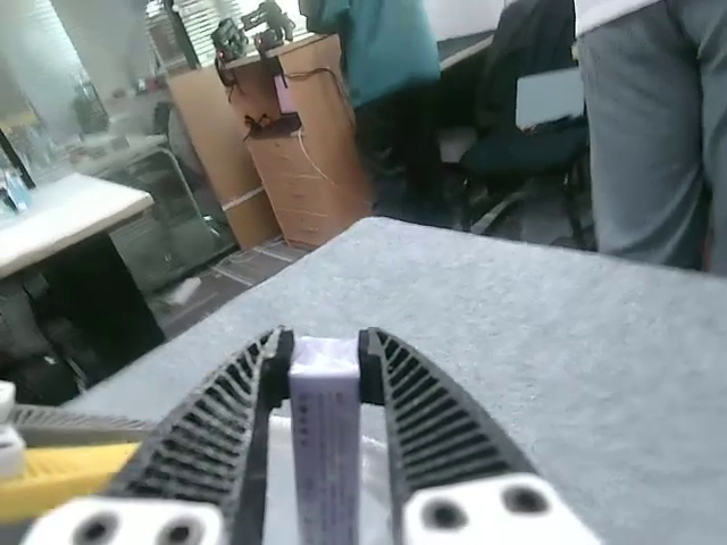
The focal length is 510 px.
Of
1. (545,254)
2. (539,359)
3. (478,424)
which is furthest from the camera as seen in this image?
(545,254)

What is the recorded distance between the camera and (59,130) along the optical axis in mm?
2070

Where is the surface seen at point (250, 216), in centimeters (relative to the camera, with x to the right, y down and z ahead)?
(-51.9, -25.7, 252.5)

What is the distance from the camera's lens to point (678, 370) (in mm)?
403

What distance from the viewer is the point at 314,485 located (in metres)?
0.130

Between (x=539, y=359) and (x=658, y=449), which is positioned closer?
(x=658, y=449)

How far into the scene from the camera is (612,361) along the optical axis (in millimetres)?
430

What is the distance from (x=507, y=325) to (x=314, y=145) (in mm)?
1530

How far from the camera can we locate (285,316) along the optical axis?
0.643m

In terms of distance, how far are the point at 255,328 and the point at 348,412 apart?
528 mm

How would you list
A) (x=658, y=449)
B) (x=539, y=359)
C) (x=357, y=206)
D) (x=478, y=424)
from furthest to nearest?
(x=357, y=206)
(x=539, y=359)
(x=658, y=449)
(x=478, y=424)

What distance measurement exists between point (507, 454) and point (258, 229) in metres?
2.540

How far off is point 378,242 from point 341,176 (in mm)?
1282

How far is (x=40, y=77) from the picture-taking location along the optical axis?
2.008 m

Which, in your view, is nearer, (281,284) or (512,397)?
(512,397)

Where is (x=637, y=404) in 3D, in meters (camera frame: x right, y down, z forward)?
(0.209, 0.101, 0.386)

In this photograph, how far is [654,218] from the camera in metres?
0.820

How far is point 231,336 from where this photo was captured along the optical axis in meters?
0.635

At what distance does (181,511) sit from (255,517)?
1.9 cm

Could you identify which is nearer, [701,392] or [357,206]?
[701,392]

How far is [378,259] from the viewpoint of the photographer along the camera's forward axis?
71.8cm

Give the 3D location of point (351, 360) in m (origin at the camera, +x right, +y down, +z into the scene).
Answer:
(-0.001, 0.022, 0.126)

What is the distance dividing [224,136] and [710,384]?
2.238m
